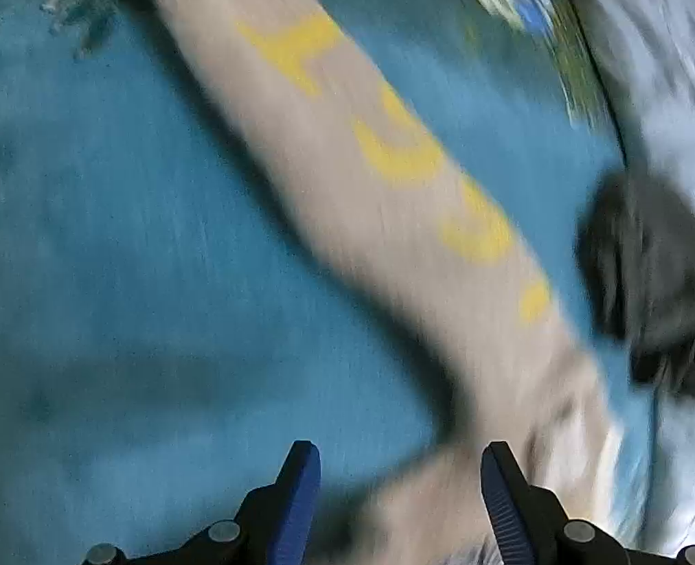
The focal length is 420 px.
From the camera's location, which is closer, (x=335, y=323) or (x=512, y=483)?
(x=512, y=483)

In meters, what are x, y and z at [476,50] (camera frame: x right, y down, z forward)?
(0.092, -0.182, 0.277)

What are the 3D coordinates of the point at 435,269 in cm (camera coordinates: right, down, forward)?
(4.0, -0.6, 18.9)

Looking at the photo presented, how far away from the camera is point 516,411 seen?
0.685ft

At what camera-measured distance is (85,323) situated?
0.420 feet

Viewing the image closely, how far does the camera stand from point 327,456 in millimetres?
178

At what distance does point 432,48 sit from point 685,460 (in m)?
0.606

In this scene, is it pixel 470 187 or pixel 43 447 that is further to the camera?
pixel 470 187

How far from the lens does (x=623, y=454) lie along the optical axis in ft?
1.247

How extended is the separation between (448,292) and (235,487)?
12.5 cm

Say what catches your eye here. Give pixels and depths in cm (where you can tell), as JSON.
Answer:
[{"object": "teal blanket", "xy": [22, 257]}, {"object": "beige sweater", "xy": [372, 161], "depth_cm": 18.4}]

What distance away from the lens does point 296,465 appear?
0.101 metres

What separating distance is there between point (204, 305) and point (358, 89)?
0.398 feet

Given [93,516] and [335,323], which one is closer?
[93,516]

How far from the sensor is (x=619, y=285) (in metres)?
0.318

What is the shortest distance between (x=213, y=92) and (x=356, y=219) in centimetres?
7.8

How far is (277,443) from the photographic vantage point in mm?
165

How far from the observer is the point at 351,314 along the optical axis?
0.632ft
